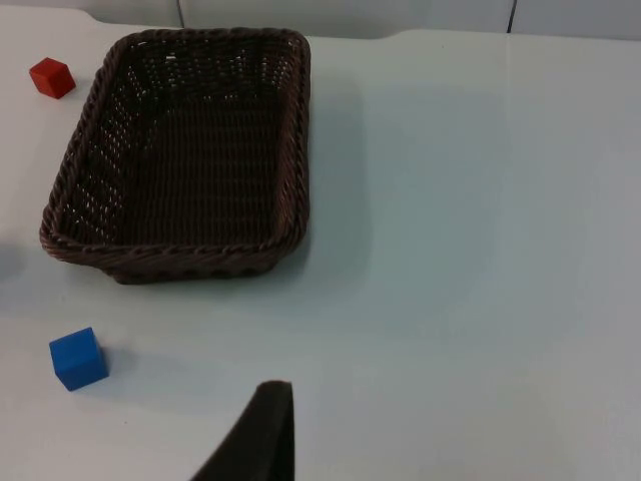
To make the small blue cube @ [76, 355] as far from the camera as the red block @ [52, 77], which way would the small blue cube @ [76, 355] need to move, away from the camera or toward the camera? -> Away from the camera
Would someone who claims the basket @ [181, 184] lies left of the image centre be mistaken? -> No
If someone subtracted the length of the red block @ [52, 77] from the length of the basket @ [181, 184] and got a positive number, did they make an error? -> No
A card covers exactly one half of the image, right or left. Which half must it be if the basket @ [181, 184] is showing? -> Right
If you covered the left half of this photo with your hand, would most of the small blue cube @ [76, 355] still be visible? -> No
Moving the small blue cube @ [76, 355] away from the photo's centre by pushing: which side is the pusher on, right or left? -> Right
